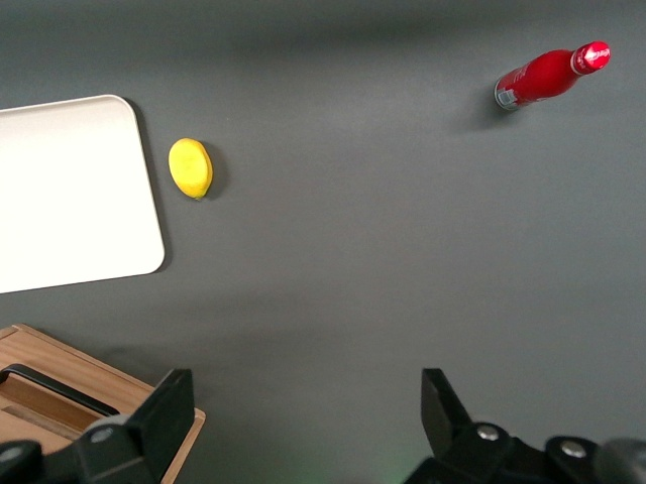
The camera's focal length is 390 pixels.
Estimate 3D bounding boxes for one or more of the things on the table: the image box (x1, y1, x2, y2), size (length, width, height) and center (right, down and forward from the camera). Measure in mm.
red bottle: [495, 41, 611, 110]; [45, 41, 190]; [263, -199, 475] mm

